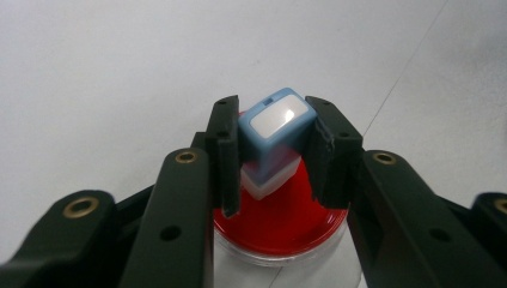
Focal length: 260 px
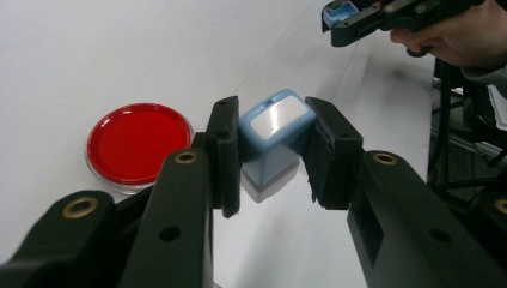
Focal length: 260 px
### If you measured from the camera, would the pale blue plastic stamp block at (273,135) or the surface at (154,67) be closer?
pale blue plastic stamp block at (273,135)

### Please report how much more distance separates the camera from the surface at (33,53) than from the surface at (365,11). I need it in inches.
1.7

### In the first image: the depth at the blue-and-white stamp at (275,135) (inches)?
3.3

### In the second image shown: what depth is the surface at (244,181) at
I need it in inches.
4.2

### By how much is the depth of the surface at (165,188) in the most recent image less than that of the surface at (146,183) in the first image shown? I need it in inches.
2.8

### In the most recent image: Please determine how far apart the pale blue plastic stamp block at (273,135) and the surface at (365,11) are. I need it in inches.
7.3

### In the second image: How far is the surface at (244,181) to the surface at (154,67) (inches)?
8.3

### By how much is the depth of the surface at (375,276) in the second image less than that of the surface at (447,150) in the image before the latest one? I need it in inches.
3.8

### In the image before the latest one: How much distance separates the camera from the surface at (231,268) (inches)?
4.5

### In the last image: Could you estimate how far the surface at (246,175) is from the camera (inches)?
4.1

